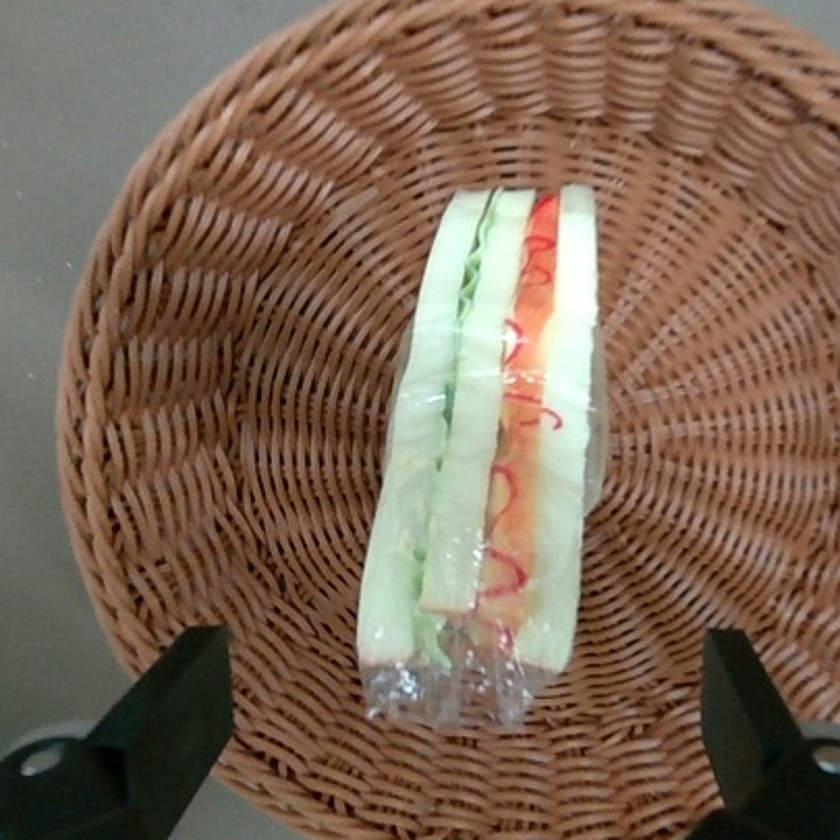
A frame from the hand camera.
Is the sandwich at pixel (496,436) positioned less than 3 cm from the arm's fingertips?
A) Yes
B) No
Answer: B
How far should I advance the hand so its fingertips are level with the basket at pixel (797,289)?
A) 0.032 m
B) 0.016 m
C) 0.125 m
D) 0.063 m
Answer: C
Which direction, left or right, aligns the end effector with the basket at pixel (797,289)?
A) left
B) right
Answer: B
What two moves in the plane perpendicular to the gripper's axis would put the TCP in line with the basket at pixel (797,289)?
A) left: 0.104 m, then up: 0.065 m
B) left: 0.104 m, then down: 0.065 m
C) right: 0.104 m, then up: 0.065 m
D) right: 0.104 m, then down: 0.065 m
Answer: C
